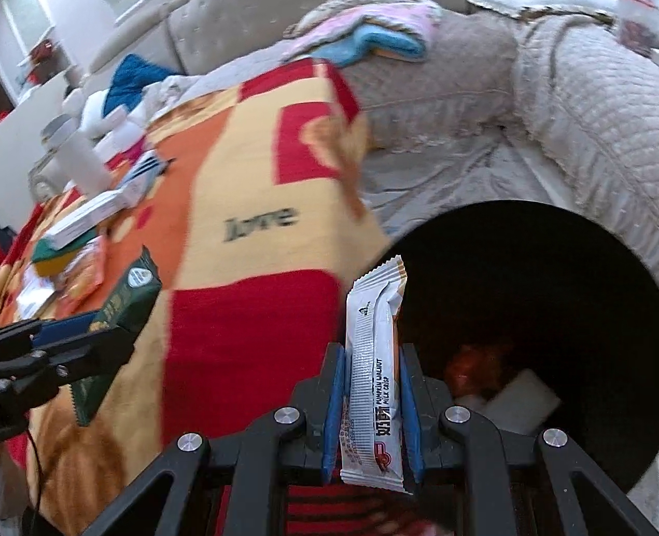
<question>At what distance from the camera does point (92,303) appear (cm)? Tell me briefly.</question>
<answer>Roughly 25.5 cm from the viewpoint.</answer>
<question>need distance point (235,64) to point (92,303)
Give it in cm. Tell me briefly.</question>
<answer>Estimated: 125.7 cm.</answer>
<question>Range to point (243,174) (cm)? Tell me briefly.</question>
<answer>Depth: 27.0 cm.</answer>
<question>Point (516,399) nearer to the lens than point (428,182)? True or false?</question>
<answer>true</answer>
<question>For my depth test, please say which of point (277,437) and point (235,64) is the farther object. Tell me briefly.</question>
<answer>point (235,64)</answer>
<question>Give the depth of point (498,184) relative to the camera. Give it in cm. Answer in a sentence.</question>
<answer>It's about 82.0 cm away.</answer>
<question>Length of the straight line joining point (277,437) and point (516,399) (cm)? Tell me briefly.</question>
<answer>Around 29.2 cm.</answer>
